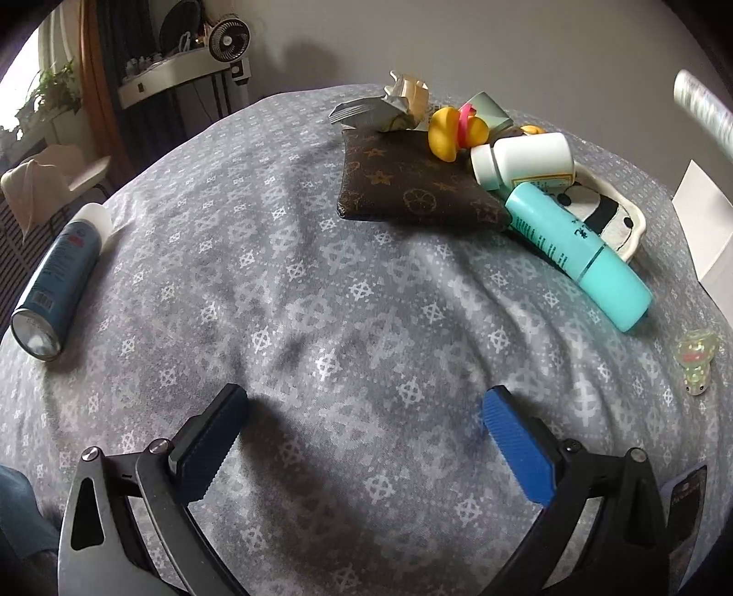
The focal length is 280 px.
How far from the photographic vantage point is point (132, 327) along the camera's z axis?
108 millimetres

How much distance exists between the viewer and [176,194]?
0.190m

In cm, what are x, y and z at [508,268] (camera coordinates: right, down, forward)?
(7.4, -1.9, 13.2)

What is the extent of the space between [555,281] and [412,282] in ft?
0.276

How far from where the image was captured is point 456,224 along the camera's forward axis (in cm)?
13.8

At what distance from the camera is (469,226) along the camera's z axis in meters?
0.140

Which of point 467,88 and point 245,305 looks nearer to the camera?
point 245,305

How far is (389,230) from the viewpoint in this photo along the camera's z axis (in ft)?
0.466

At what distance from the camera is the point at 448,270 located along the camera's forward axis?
0.127 m

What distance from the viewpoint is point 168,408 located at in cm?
8.7

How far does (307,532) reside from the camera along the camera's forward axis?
0.066 m

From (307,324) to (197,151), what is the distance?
32.2 centimetres

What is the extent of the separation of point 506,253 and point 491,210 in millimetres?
25

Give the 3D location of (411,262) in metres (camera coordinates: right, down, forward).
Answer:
(0.021, -0.020, 0.129)

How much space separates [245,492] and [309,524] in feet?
0.079

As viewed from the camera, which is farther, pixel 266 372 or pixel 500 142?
pixel 500 142

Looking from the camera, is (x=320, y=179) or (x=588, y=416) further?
(x=320, y=179)

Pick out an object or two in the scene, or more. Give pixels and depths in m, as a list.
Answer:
- grey tablecloth [321,284]: 0.122 m
